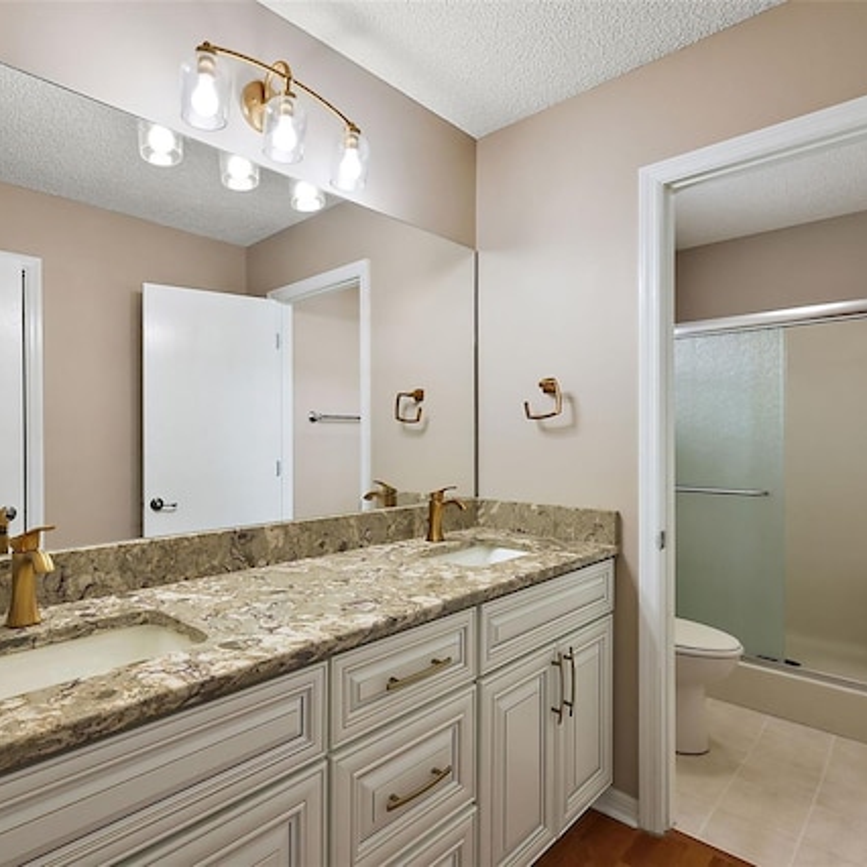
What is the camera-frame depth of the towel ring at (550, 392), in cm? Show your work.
Edge pixels: (544, 377), (544, 421)
Physical span across the line of sight ≈ 15.4 cm
Span in pixels = 421 - 377 = 44 px
Focal length ≈ 590 px
Depth = focal length × physical span / span in pixels = 590 × 15.4 / 44 = 206.5 cm
